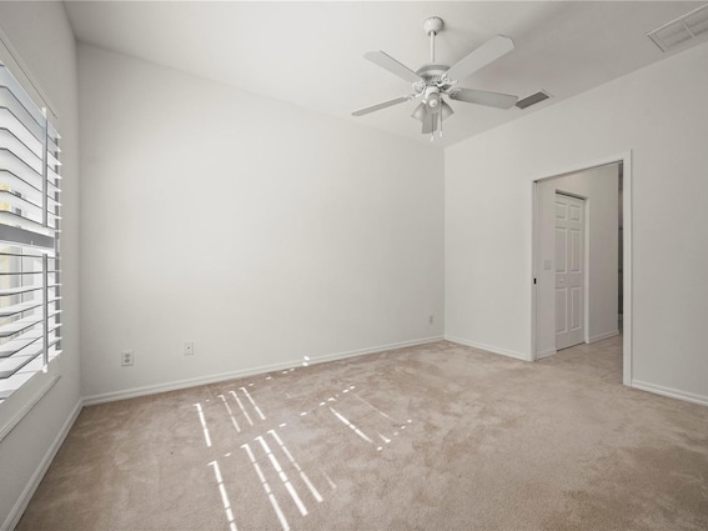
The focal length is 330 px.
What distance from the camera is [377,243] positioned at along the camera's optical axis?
4.09m

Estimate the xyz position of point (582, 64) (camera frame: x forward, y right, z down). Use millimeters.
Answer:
(2668, 1916, -1681)

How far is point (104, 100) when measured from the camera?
2690 mm

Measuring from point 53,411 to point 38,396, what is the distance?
1.13 ft

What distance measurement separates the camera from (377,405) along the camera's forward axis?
256cm

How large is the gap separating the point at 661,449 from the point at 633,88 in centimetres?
284

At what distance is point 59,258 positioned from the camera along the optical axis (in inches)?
80.6

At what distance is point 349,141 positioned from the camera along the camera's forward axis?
3.89 metres

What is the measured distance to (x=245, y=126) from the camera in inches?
128

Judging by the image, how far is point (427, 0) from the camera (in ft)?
6.82

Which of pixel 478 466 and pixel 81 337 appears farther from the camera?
pixel 81 337

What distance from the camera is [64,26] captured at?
2.28m

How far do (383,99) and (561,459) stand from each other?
3.26 metres

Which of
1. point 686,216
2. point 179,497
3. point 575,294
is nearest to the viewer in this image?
point 179,497

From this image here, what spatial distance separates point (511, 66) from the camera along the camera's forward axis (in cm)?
270

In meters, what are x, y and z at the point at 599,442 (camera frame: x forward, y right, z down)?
(1.93, 1.50, 1.08)

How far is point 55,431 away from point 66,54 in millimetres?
2395

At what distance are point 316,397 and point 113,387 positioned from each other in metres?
1.60

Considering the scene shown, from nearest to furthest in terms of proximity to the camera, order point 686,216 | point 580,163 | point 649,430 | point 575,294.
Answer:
point 649,430 → point 686,216 → point 580,163 → point 575,294

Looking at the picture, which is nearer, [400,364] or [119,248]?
[119,248]

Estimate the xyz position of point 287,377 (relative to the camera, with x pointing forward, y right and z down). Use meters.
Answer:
(3.20, -0.62, 1.07)

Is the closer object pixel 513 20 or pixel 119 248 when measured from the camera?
pixel 513 20

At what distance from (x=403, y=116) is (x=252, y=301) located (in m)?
2.60
